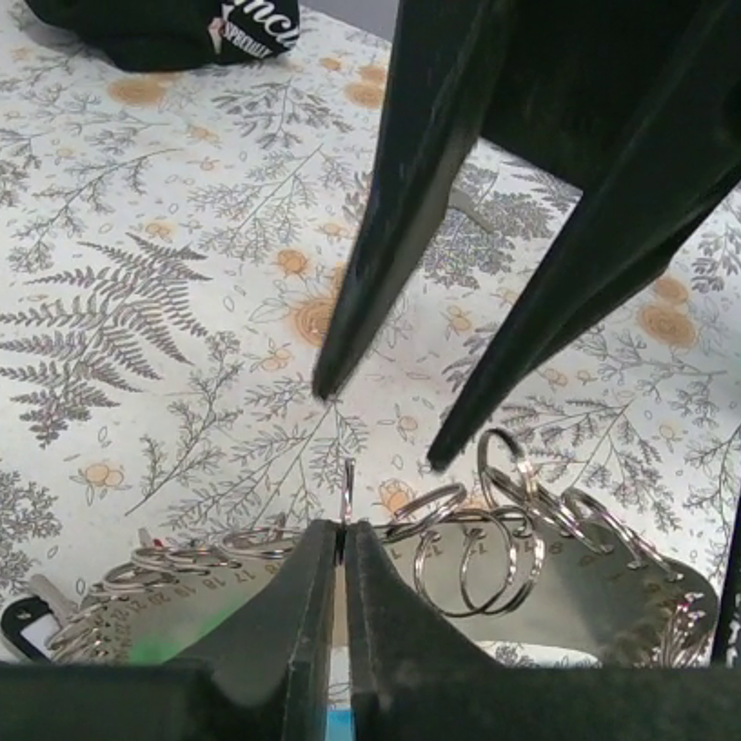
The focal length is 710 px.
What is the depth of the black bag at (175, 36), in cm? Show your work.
Physical size ≈ 16.2 cm
Edge pixels: (80, 36), (296, 36)
Size in the image = 296 − 80 = 216 px
Depth = focal length × physical size ÷ size in the image = 710 × 16.2 ÷ 216 = 53.2 cm
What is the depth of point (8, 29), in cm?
52.8
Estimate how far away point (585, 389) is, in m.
0.396
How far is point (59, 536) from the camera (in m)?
0.283
